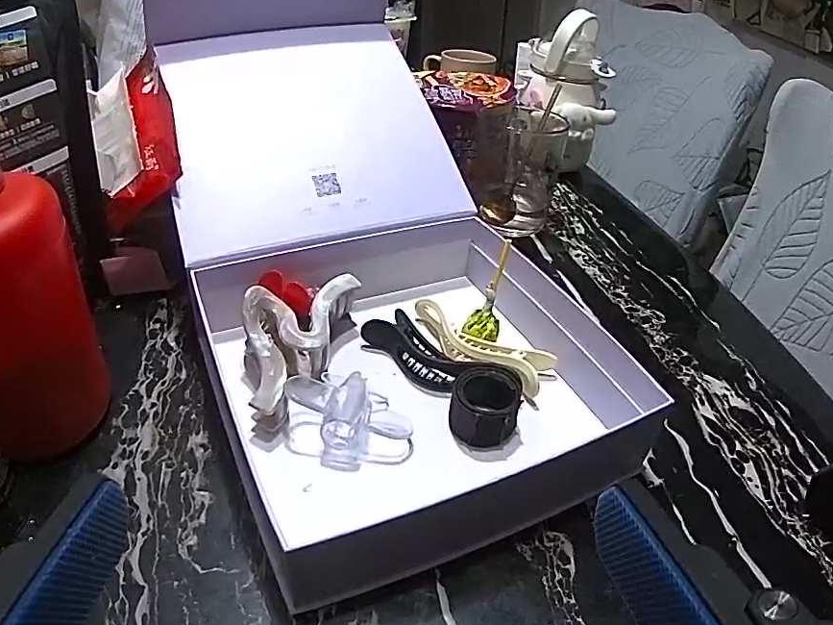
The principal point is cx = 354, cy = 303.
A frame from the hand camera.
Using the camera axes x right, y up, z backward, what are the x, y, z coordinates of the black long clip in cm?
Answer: (4.0, -3.0, -37.2)
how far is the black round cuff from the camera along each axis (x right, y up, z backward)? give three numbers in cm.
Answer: (8.2, -5.9, -35.6)
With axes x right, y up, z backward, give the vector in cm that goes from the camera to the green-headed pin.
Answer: (8.7, -0.6, -39.1)
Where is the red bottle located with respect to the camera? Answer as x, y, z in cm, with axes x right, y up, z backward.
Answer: (-17.4, -0.2, -26.5)
